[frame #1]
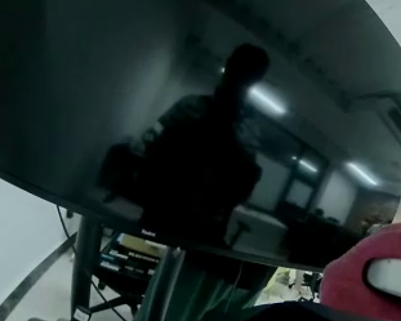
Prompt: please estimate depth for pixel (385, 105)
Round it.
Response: The camera is 35 cm from pixel (385, 105).

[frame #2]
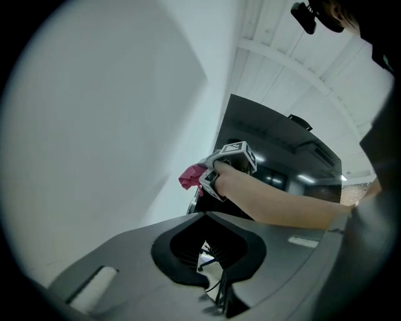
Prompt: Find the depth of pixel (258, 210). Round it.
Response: 13 cm.

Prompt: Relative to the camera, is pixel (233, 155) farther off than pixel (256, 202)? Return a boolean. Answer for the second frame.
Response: true

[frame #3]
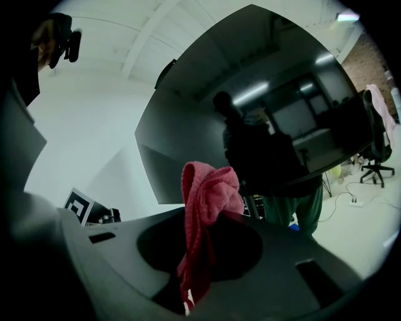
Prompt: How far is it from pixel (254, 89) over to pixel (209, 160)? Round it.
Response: About 28 cm, straight-line.

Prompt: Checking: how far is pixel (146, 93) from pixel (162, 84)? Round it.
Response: They're about 108 cm apart.

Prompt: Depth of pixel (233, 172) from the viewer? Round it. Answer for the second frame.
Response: 21 cm.

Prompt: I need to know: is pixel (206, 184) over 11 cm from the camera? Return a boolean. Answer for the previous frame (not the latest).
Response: true

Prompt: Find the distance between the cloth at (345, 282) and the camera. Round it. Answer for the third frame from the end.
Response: Looks like 9 cm.

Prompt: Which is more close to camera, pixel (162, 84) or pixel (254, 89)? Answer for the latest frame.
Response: Pixel (254, 89), I think.

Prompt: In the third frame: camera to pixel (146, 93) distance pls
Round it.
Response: About 114 cm.

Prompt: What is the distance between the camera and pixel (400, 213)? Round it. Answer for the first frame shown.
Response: 271 cm or so.

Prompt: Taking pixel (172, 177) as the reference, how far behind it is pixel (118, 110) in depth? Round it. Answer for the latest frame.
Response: Depth difference is 26 cm.

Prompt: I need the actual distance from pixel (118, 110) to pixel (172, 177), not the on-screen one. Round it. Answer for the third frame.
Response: It's about 102 cm.

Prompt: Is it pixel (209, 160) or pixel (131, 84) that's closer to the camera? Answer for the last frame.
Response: pixel (209, 160)

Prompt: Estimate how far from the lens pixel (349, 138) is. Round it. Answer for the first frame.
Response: I'd say 34 cm.

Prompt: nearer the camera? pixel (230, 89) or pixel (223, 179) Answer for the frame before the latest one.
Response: Pixel (223, 179), it seems.

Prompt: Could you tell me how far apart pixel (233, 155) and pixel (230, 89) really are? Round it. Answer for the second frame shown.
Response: Best guess: 188 cm.

